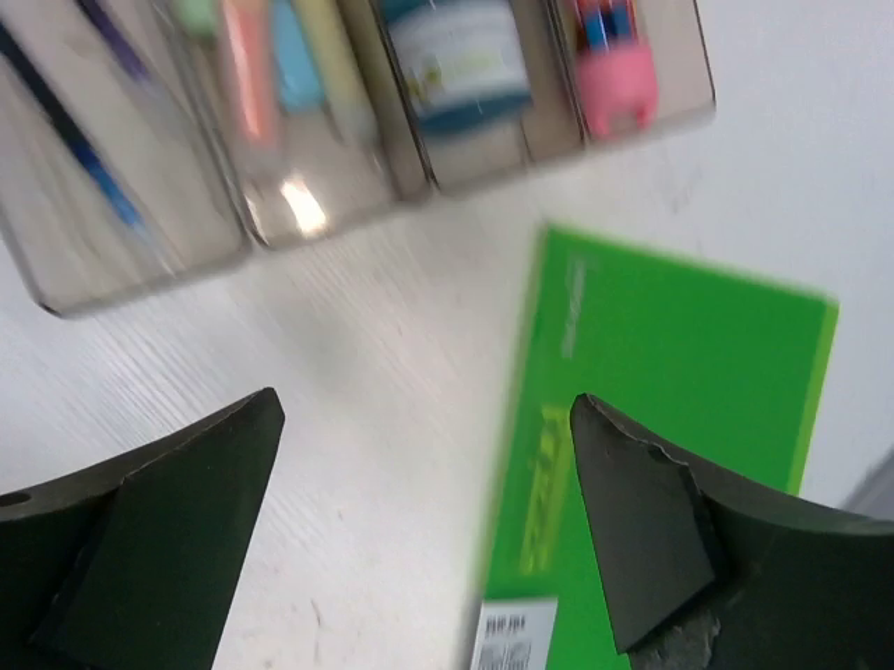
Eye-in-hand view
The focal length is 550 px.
Input: Which way in the image would the green notebook at [671, 378] need to slide to cover the blue-labelled jar at [454, 56], right or left?
Output: Left
Input: After a left-right mirror of this image, would the green notebook at [671, 378] sit in the right or left half?
Output: Left
